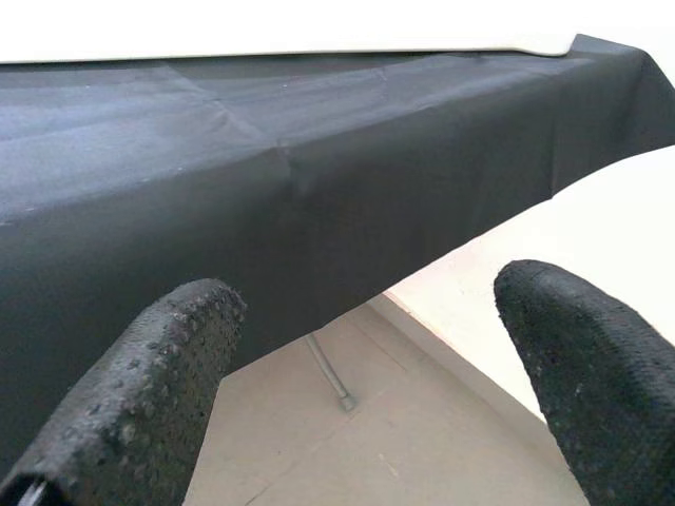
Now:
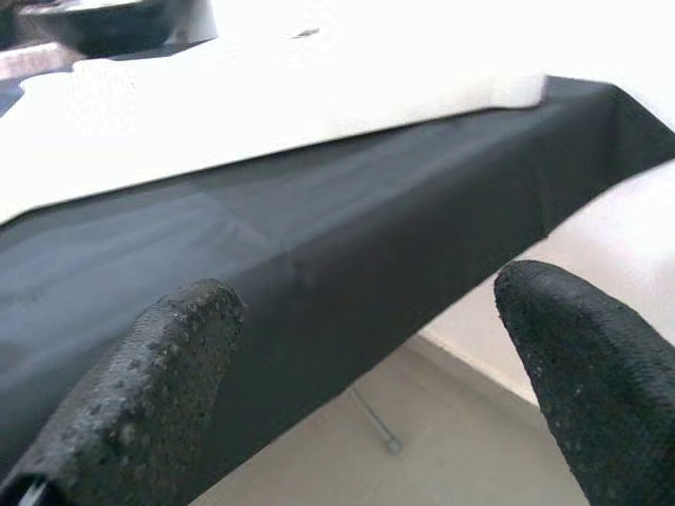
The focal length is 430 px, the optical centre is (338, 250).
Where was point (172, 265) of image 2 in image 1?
[142, 142]
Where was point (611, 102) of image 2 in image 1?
[638, 66]
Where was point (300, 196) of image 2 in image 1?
[301, 97]
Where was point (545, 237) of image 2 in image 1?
[551, 198]
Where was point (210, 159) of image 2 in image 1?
[199, 44]
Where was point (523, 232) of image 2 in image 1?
[530, 186]
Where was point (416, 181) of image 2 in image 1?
[433, 103]
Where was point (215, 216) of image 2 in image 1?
[200, 103]
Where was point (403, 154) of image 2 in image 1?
[419, 76]
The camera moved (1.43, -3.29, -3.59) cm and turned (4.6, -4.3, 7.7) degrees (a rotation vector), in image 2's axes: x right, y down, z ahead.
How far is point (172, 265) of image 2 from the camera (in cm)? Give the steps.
Same point in image 1: (142, 142)
Lens distortion: small
Without the rotation = (142, 142) rotated by (-4.6, 4.3, -7.7) degrees = (172, 204)
Disparity in y = 204 - 265 = -61 px
Pixels from centre = 204 - 250 = -46 px
Depth = (focal length × move down - pixels from centre × move ahead) / disparity = (430 × (-3.29) - (-46) × (-3.59)) / (-61) = (-1414.7 - 165.14) / (-61) = -1579.84 / (-61) = 25.9 cm
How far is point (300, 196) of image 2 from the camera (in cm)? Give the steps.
Same point in image 1: (301, 97)
Lens distortion: small
Without the rotation = (301, 97) rotated by (-4.6, 4.3, -7.7) degrees = (317, 139)
Disparity in y = 139 - 196 = -57 px
Pixels from centre = 139 - 250 = -111 px
Depth = (focal length × move down - pixels from centre × move ahead) / disparity = (430 × (-3.29) - (-111) × (-3.59)) / (-57) = (-1414.7 - 398.49) / (-57) = -1813.19 / (-57) = 31.8 cm
